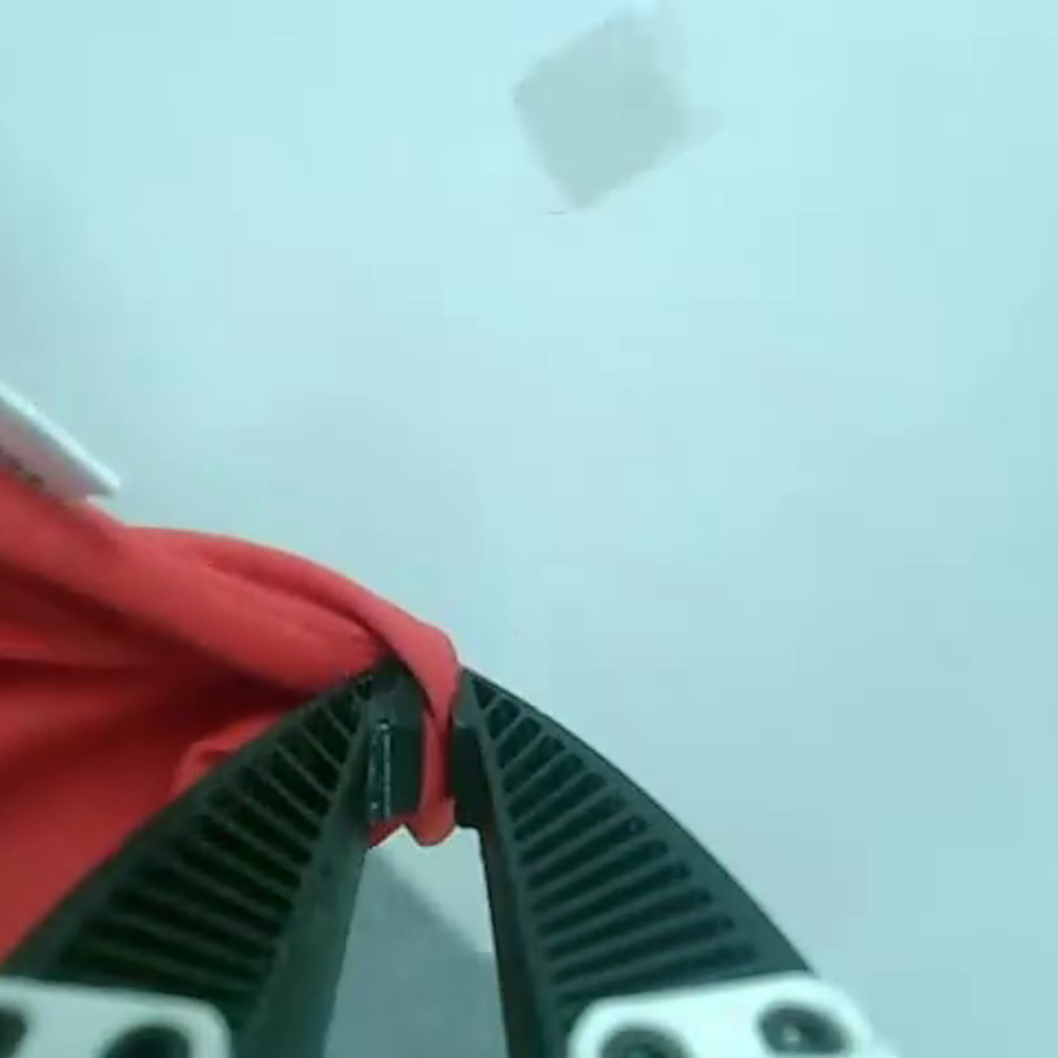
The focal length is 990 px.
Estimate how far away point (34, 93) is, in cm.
46.2
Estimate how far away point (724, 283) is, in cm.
42.5
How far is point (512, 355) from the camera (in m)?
0.449
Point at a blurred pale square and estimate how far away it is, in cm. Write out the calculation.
Pixel: (613, 100)
Endpoints: (537, 151), (669, 68)
Apparent size = sqrt((669 - 537)**2 + (151 - 68)**2) = 156 px
True size ~ 6.4 cm
Depth = focal length * true size / apparent size = 990 * 6.4 / 156 = 40.6 cm
